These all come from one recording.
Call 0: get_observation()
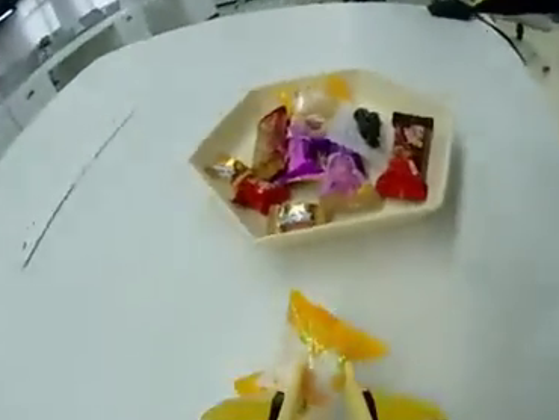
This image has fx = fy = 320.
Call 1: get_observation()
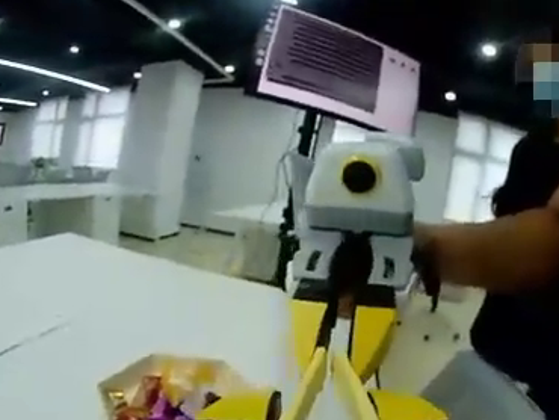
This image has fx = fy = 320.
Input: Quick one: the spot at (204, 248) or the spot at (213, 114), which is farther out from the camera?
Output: the spot at (213, 114)
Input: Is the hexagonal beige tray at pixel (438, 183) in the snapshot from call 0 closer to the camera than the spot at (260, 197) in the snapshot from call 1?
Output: yes
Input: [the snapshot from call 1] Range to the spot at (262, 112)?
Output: 484.2 centimetres
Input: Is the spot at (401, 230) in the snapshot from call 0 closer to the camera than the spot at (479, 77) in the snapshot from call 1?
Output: yes
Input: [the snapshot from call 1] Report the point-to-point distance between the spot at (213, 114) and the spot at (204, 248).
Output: 221.7 centimetres
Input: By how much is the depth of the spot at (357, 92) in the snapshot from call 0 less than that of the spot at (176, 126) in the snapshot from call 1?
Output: 398.0 centimetres
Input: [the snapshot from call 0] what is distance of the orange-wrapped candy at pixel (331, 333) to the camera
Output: 14.0 centimetres
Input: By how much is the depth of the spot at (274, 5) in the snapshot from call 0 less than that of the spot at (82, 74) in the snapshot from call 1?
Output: 111.8 centimetres
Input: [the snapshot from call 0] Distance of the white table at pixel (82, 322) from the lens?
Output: 22.4 centimetres
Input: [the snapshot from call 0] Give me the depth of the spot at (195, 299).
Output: 21.2 centimetres
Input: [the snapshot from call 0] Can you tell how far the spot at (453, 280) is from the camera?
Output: 17.6 centimetres
